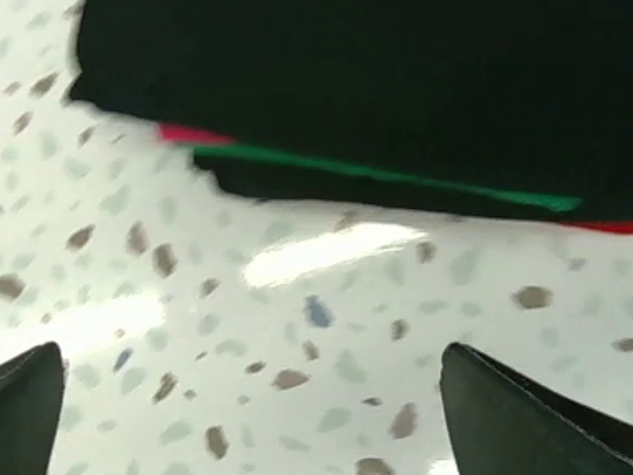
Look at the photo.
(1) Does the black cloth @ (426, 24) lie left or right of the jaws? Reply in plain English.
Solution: The answer is right.
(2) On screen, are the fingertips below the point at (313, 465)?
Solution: No.
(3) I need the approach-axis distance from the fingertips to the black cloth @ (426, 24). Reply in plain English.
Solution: Roughly 0.211 m.
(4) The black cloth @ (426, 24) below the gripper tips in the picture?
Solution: No.
